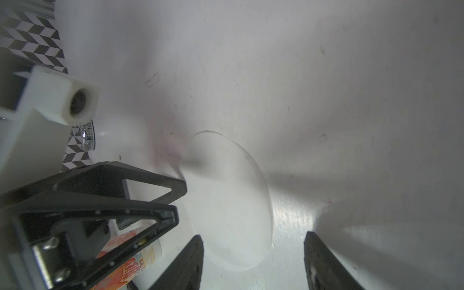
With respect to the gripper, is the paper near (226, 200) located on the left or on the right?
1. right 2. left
2
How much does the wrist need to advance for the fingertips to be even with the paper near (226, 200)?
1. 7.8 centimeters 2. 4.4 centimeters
2
